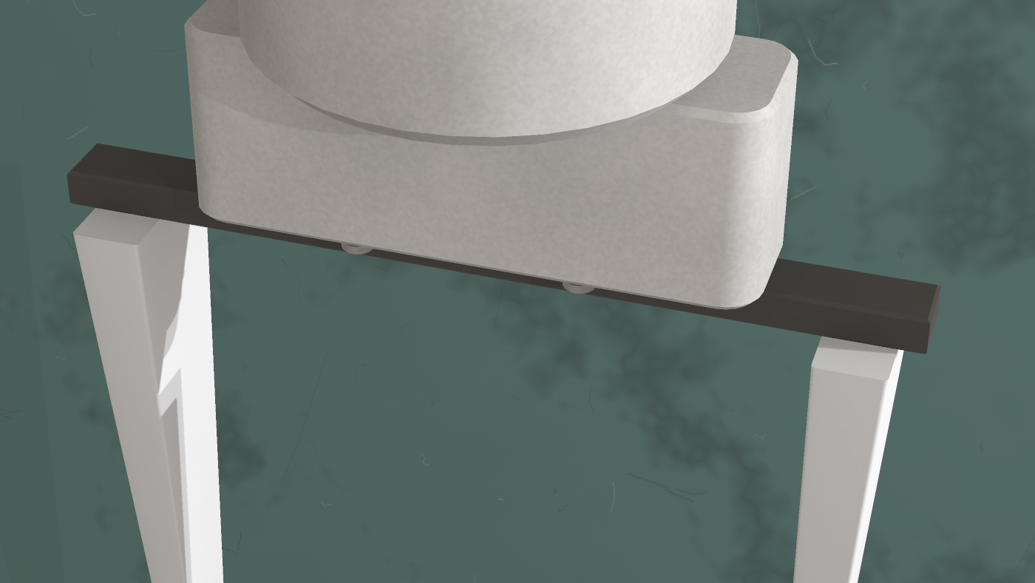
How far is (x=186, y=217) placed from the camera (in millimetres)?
343

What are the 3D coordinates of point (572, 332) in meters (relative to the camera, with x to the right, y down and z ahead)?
(0.020, 0.015, 0.795)

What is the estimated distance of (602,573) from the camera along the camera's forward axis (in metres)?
0.817

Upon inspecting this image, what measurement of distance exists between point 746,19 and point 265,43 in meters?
0.469

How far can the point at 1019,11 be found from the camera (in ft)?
2.366

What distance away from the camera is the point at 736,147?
0.980 feet

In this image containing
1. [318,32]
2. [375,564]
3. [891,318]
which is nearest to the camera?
[318,32]

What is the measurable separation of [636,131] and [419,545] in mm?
549

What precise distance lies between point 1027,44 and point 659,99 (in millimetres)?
459

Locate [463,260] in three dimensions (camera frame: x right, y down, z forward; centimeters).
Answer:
(-0.8, -0.4, 32.2)

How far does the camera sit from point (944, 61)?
0.732 m

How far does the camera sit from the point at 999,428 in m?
0.760

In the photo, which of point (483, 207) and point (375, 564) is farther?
point (375, 564)

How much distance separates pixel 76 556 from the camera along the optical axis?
0.880 meters

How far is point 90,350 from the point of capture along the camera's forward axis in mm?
854

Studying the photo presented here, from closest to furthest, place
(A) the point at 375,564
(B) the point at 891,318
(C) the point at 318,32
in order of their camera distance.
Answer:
1. (C) the point at 318,32
2. (B) the point at 891,318
3. (A) the point at 375,564

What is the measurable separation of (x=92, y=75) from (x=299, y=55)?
55.1cm

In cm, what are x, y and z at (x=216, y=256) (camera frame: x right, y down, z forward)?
(-11.2, -1.3, 82.8)

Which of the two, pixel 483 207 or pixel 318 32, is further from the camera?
pixel 483 207

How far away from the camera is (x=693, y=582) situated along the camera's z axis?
80.7cm

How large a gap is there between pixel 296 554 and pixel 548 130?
585mm

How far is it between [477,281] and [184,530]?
1.404 feet
